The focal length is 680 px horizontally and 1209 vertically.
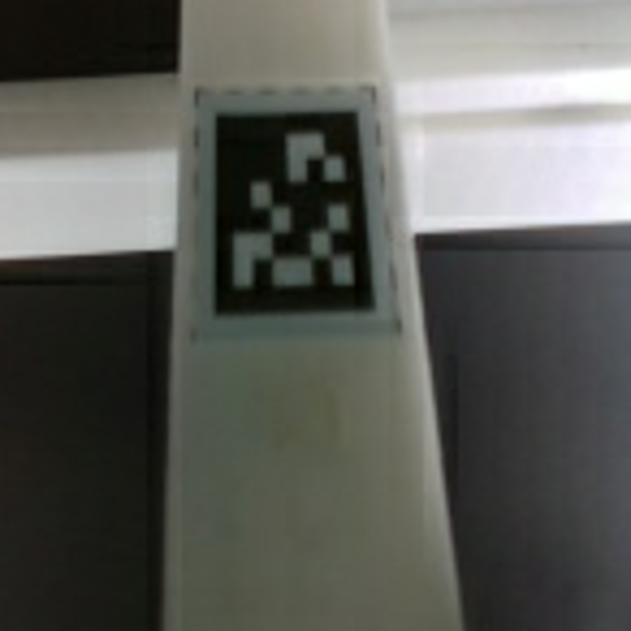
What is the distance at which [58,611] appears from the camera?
0.316 meters

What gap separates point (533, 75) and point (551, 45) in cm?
1.3

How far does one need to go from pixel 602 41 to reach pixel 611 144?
0.018 m

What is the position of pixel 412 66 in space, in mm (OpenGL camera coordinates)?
(30, 43, -214)

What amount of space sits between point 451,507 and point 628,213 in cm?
11.3

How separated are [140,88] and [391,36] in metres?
0.082

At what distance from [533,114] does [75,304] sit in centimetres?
16.8

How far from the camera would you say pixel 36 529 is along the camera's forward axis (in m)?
0.297

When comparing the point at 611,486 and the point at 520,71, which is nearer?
the point at 520,71

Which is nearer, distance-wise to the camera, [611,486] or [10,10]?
[10,10]

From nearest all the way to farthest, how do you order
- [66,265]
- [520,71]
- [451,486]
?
[520,71] < [66,265] < [451,486]

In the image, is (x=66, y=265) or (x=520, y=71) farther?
(x=66, y=265)

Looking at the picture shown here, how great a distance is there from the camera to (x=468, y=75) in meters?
0.211

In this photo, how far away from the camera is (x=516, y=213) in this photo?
0.225 metres

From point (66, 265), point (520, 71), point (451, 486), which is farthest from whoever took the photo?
point (451, 486)

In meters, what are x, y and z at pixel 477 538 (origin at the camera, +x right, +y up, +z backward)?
(0.074, -0.057, -0.319)

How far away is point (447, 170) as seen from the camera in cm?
21.7

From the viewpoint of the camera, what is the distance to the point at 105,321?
262 millimetres

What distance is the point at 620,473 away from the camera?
31.0 cm

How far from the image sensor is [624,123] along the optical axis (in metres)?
0.218

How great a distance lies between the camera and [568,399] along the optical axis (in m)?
0.294

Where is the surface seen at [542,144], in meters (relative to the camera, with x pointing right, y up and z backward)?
(0.069, 0.029, -0.218)

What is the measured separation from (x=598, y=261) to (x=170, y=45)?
0.547 ft
